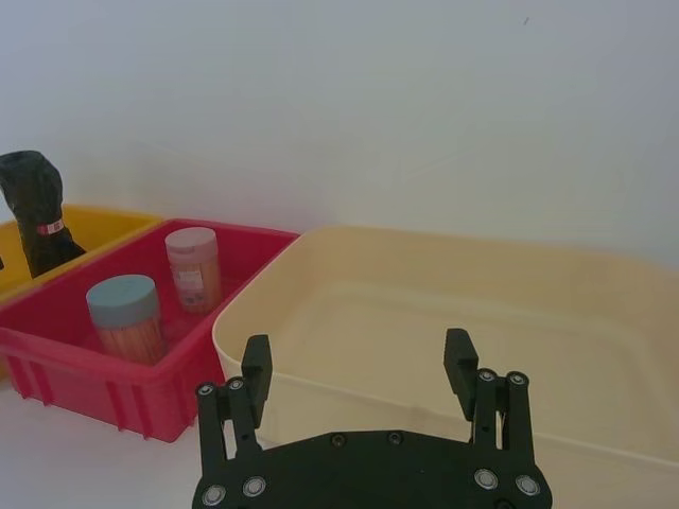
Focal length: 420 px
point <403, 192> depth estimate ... 17.3 inches
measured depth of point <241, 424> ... 5.3 inches
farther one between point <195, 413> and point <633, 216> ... Point <633, 216>
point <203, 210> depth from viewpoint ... 20.9 inches
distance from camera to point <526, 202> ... 15.7 inches
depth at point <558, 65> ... 13.4 inches
